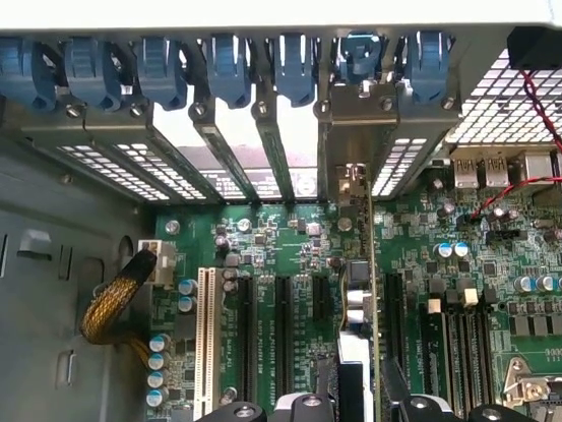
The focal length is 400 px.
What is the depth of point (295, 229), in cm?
23.4
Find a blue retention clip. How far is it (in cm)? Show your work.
Pixel: (164, 84)
Edge pixels: (138, 77), (182, 70)
Apparent span = sqrt((182 - 138)^2 + (77 - 70)^2) = 45 px
Actual span ≈ 1.3 cm
Distance from the camera = focal length * actual span / apparent span = 400 * 1.3 / 45 = 11.6 cm
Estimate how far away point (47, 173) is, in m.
0.151
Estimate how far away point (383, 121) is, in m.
0.132
